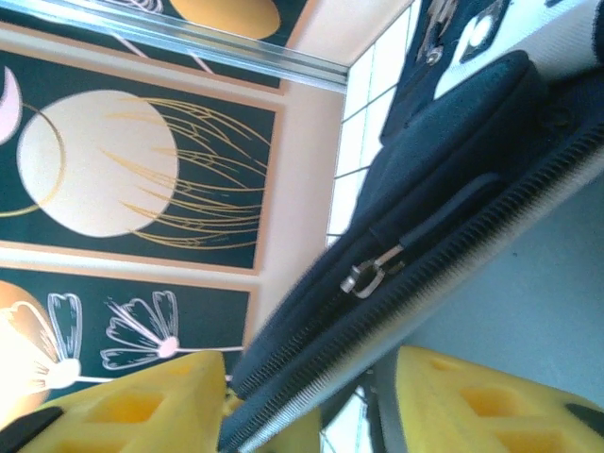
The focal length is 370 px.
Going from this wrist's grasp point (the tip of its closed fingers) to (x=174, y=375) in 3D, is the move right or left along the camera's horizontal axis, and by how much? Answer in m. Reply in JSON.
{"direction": "left", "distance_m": 0.028}

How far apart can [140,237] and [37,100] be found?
27.8cm

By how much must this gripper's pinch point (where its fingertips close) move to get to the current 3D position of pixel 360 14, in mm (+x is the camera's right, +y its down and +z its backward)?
(85, -353, -453)

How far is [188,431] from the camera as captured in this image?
68 mm

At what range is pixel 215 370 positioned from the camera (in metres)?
0.085

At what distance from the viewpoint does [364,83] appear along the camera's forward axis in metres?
0.581

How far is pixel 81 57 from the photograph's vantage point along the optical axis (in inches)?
24.73

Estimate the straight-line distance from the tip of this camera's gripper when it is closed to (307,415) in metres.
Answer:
0.097

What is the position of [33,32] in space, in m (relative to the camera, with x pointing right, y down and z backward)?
(-0.443, -0.327, -0.611)

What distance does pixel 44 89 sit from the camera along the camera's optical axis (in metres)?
0.615

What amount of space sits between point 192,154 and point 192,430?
65.8 cm

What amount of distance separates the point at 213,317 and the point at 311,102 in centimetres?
45.4

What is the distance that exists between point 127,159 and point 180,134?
10.1 cm

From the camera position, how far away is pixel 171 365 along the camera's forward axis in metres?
0.081

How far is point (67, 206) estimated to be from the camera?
625 mm

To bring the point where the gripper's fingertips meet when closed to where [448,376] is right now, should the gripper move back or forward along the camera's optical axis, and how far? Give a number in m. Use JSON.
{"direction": "back", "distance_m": 0.020}

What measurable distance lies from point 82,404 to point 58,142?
27.23 inches

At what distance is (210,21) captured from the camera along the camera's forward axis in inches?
24.55

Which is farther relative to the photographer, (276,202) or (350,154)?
(276,202)

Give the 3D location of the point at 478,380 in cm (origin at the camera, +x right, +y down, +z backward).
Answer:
(3.4, 2.9, -7.1)

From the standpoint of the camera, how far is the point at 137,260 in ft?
2.145

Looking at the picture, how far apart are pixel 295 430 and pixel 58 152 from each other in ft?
2.132

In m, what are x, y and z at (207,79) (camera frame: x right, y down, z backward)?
(-0.174, -0.277, -0.682)
